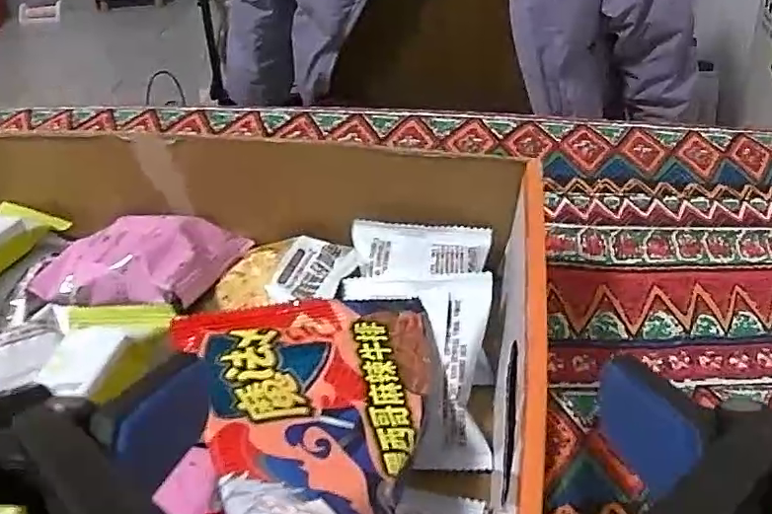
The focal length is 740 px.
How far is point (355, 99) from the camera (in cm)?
113.7
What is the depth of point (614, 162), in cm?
43.0
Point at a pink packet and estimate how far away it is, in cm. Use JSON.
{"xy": [144, 257], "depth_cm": 30.6}
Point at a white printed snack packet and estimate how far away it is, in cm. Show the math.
Position in the image: (391, 253)
Endpoints: (355, 248), (488, 256)
Apparent size = sqrt((488 - 355)^2 + (256 - 248)^2) = 133 px
True size: about 5.9 cm
Distance = focal length * true size / apparent size = 740 * 5.9 / 133 = 32.8 cm
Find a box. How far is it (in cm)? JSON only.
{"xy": [270, 189], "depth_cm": 34.3}
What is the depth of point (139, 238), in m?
0.325
